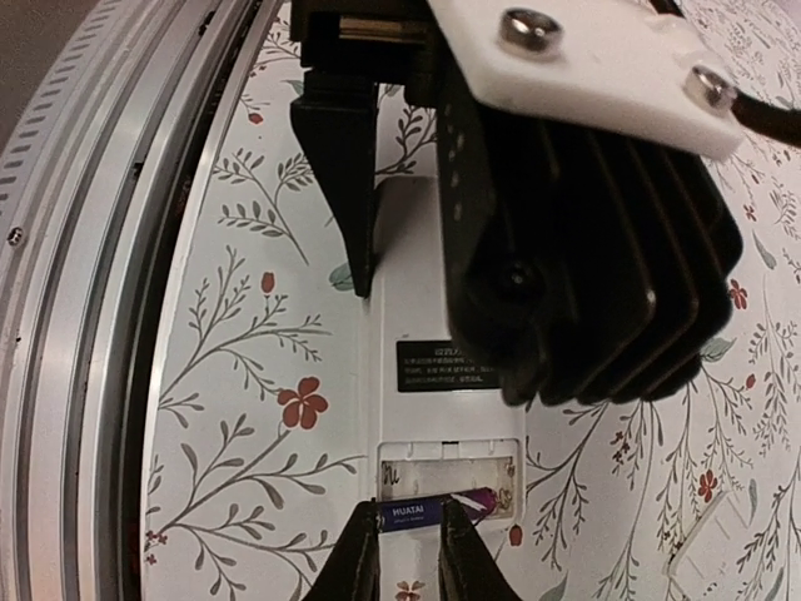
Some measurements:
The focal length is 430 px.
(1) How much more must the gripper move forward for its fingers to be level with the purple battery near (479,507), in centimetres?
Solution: About 2.7 centimetres.
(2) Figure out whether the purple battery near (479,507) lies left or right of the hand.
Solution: From what I can see, right.
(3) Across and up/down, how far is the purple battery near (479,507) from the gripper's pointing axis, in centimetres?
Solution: It's 2.5 centimetres right and 3.4 centimetres down.
